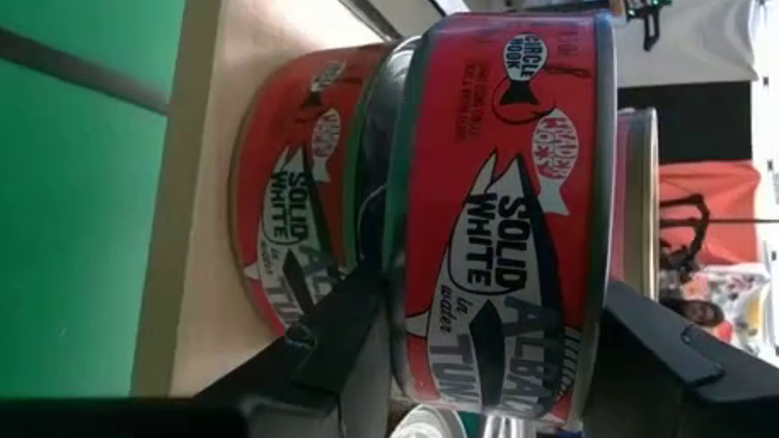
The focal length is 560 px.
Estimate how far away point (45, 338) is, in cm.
22.8
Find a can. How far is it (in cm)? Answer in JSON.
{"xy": [505, 161], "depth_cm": 8.2}
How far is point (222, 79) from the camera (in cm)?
12.1
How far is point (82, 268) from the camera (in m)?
0.243
